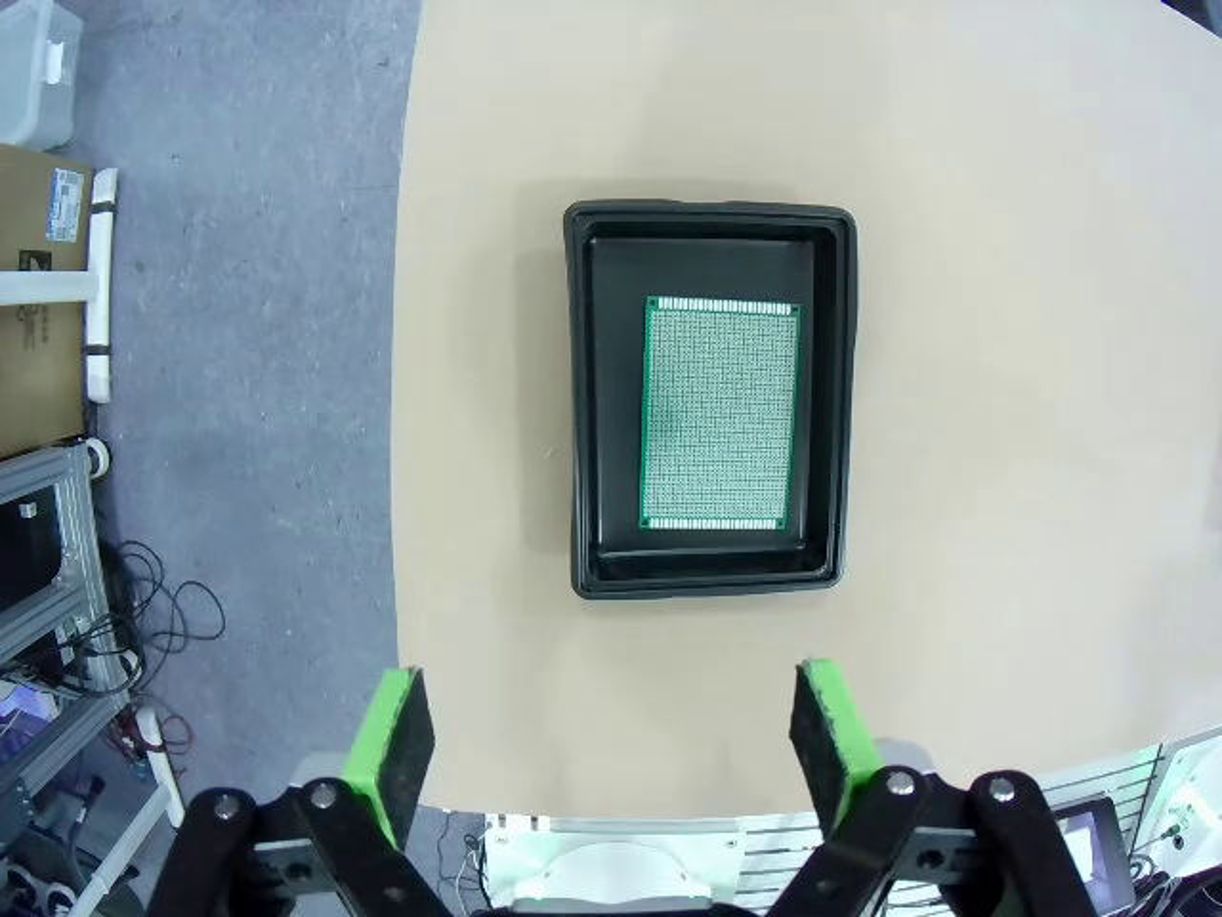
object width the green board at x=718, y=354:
0.079 metres
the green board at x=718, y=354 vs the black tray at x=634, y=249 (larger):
The black tray
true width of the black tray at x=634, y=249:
0.132 metres
